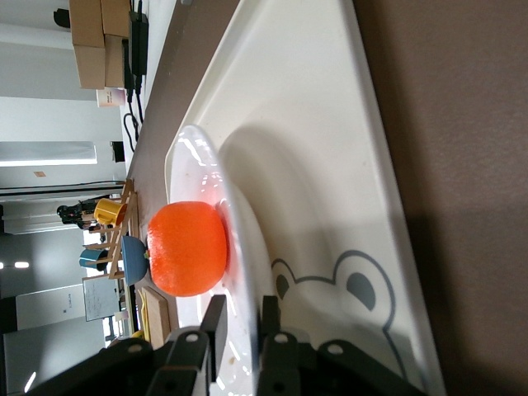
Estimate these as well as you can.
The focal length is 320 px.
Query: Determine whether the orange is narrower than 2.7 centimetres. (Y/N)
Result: N
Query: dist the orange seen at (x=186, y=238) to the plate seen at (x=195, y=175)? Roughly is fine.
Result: 6 centimetres
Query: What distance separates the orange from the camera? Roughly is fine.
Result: 20 centimetres
